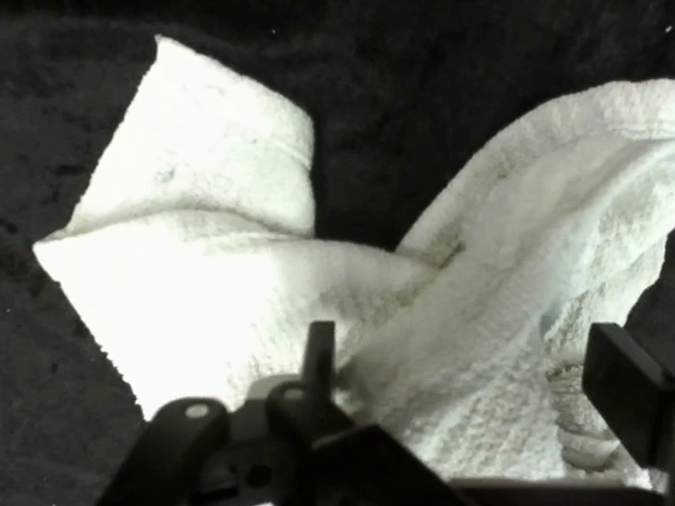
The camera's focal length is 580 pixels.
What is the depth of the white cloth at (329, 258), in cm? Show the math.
Real size ≈ 19.8 cm
Opposite edges: (49, 235), (650, 285)
Size in the image = √((650 − 49)² + (285 − 235)²) = 603 px
Distance from the camera = focal length × real size ÷ size in the image = 580 × 19.8 ÷ 603 = 19.0 cm
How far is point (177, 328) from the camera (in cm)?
18.0
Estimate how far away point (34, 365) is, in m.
0.22
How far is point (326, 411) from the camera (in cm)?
11.3
